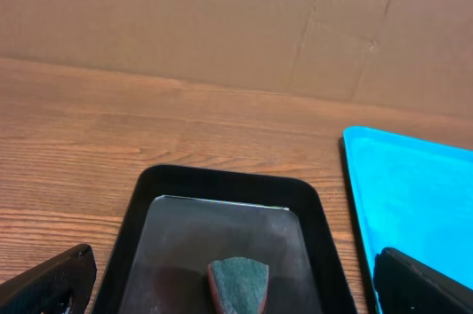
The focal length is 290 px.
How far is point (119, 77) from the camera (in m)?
0.552
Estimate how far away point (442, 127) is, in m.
0.597
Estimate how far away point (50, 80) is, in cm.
50.3
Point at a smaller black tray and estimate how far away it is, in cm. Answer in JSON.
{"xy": [257, 201], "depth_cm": 32.9}
